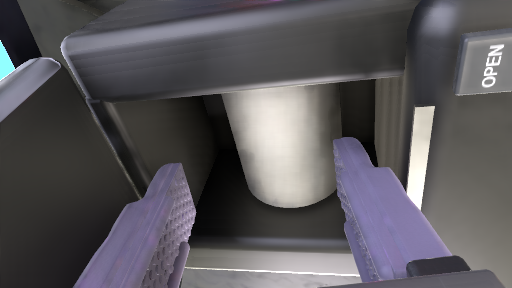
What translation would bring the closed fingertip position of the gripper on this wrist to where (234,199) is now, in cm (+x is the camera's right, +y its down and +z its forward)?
(-1.5, 1.8, 4.9)

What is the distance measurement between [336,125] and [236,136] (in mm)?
51

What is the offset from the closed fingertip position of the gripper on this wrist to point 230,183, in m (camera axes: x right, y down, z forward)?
(-0.019, 0.010, 0.062)

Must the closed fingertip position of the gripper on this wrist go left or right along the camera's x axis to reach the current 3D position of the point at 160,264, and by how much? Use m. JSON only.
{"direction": "left", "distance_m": 0.034}

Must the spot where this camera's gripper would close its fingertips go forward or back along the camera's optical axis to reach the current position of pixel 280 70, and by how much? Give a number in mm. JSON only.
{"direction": "back", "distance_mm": 42}

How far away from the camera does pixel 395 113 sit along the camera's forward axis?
126mm

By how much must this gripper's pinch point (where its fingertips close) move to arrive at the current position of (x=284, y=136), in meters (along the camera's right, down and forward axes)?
(0.011, -0.019, 0.002)

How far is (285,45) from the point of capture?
105mm

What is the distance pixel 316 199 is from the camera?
182 millimetres

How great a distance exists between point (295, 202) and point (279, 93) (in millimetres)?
67

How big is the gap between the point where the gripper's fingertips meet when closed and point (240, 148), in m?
0.029

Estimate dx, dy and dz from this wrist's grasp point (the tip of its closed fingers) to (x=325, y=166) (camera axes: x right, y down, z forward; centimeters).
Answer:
(3.4, -0.4, 2.0)

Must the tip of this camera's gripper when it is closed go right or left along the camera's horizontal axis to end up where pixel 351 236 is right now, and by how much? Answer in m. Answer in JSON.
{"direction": "right", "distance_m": 0.032}

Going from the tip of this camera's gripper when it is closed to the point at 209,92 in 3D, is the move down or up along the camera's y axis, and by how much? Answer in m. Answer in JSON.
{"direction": "up", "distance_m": 0.034}

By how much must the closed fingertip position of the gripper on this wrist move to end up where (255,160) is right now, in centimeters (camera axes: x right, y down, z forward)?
(-0.2, -0.7, 1.9)

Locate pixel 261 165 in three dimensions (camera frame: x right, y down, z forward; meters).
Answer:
(0.003, 0.011, 0.171)

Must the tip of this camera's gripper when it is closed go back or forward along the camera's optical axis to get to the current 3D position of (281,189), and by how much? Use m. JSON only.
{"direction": "forward", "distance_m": 0.024}

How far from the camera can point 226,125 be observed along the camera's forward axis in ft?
0.762

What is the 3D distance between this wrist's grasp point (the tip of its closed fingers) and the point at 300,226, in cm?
4.2

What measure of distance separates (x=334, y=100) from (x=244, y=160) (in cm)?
5.7
